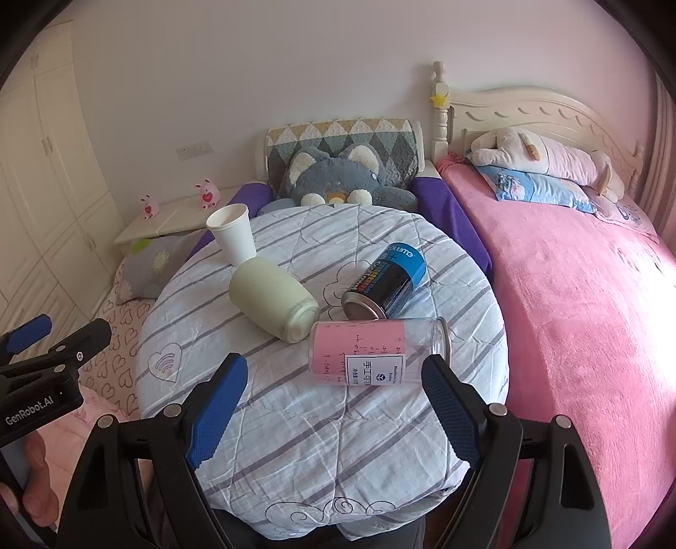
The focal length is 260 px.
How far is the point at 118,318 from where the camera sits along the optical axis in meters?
1.000

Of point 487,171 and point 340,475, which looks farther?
point 487,171

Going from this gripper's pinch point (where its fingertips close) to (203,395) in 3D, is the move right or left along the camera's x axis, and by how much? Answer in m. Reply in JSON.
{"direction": "left", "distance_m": 0.047}

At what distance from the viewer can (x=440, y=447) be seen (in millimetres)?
206

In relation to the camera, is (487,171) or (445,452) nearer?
(445,452)

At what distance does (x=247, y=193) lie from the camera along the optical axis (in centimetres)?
103.2

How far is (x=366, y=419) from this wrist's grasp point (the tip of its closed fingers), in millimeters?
147

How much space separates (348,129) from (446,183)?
19.43 inches

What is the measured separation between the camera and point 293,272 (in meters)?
0.412

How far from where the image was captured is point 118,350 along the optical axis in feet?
2.818

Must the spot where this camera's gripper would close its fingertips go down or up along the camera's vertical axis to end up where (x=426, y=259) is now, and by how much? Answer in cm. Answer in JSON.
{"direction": "up", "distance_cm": 8.4}

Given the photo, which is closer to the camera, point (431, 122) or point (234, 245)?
point (234, 245)

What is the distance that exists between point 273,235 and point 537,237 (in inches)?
31.36

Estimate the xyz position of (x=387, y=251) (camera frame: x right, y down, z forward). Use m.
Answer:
(0.071, -0.050, 0.333)

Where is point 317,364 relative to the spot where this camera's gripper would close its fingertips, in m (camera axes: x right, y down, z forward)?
(-0.016, 0.034, 0.108)

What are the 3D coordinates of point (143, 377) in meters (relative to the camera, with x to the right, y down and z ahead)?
(-0.278, 0.128, 0.290)

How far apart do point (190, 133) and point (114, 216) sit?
1.034 metres

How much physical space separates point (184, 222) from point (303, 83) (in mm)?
929

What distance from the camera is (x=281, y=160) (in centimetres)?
105.1

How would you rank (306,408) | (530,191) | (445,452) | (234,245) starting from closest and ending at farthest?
(445,452) < (306,408) < (234,245) < (530,191)

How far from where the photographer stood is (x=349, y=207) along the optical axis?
0.542 meters

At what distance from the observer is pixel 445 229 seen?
70.4 cm

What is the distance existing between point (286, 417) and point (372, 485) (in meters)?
0.116

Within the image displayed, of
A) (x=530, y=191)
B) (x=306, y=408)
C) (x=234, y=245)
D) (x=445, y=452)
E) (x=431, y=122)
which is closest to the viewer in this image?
(x=445, y=452)

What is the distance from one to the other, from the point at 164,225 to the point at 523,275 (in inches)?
63.79

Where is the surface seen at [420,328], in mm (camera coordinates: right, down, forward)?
(84, 37, 239)

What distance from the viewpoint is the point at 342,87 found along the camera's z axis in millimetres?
958
